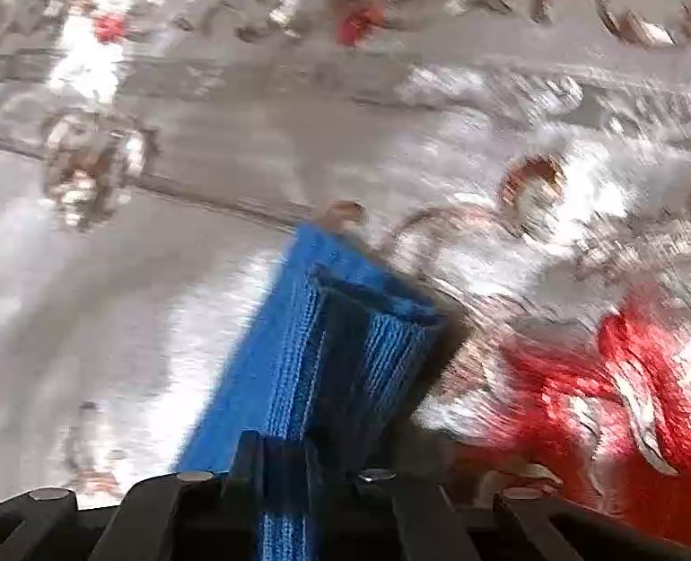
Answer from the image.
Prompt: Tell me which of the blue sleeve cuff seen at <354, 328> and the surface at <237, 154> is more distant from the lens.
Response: The surface at <237, 154>.

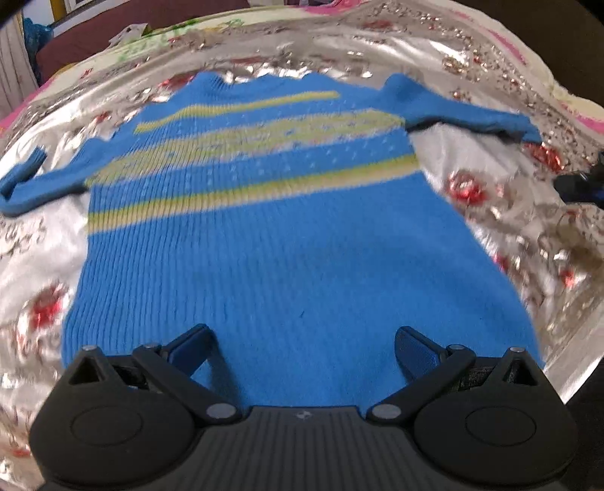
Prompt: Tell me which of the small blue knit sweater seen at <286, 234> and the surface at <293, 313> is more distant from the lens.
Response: The small blue knit sweater seen at <286, 234>.

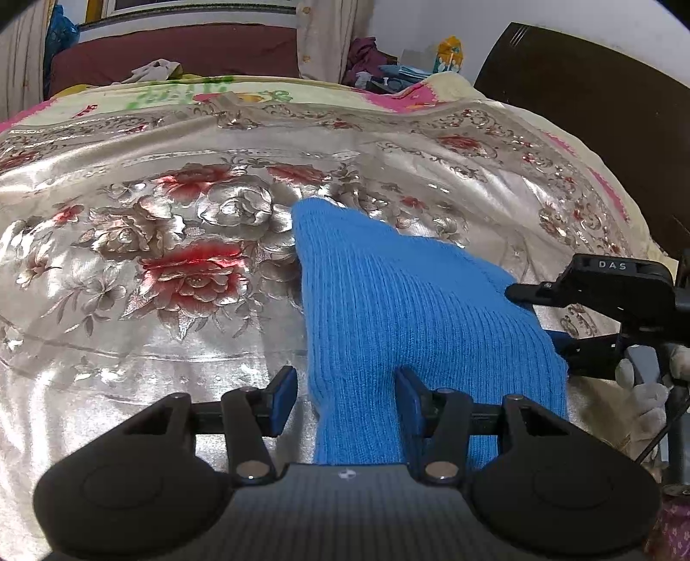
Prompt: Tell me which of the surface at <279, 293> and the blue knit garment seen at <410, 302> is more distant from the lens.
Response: The surface at <279, 293>.

